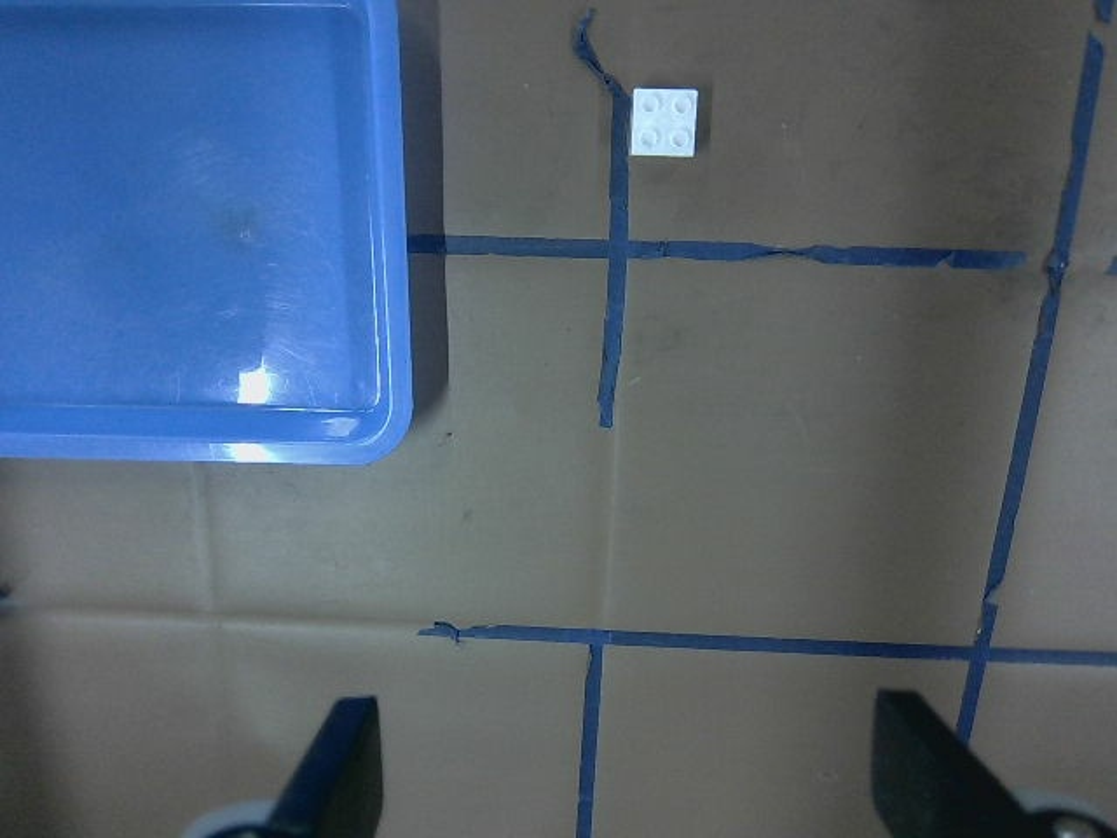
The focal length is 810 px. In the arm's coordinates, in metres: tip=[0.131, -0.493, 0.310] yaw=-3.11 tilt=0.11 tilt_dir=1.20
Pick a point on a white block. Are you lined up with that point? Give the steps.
White block: pixel (665, 114)
Where the gripper would land: (606, 403)
Offset right in the picture ≈ 0.033 m
Offset up in the picture ≈ 0.154 m
Picture right, in the arm's axes = (cos(yaw), sin(yaw)) = (cos(-3.11), sin(-3.11)) = (-1.000, -0.032)
Picture up, in the arm's axes = (-sin(yaw), cos(yaw)) = (0.032, -1.000)
Move = offset right × picture right + offset up × picture up = 0.033 × (-1.000, -0.032) + 0.154 × (0.032, -1.000) = (-0.028, -0.155) m
Goal = tip + move = (0.131, -0.493) + (-0.028, -0.155) = (0.103, -0.648) m
Distance to move = √((-0.028)² + (-0.155)²) = 0.158 m
Lined up (within 0.02 m)? 0.158 ≥ 0.02, so no
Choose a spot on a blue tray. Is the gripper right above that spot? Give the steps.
Blue tray: pixel (203, 236)
Where the gripper would land: (606, 403)
Offset right in the picture ≈ -0.223 m
Offset up in the picture ≈ 0.101 m
Picture right, in the arm's axes = (cos(yaw), sin(yaw)) = (cos(-3.11), sin(-3.11)) = (-1.000, -0.032)
Picture up, in the arm's axes = (-sin(yaw), cos(yaw)) = (0.032, -1.000)
Move = offset right × picture right + offset up × picture up = -0.223 × (-1.000, -0.032) + 0.101 × (0.032, -1.000) = (0.226, -0.094) m
Goal = tip + move = (0.131, -0.493) + (0.226, -0.094) = (0.357, -0.587) m
Distance to move = √(0.226² + (-0.094)²) = 0.245 m
Lined up (within 0.02 m)? 0.245 ≥ 0.02, so no
